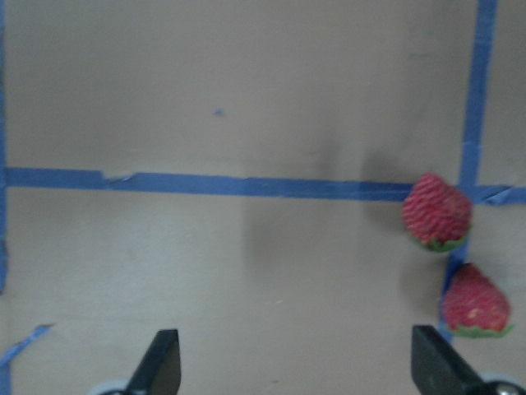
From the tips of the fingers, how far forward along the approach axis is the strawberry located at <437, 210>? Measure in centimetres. ~2.0 cm
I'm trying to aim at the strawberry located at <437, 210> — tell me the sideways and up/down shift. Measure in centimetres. Right: 6.7 cm, up: 5.1 cm
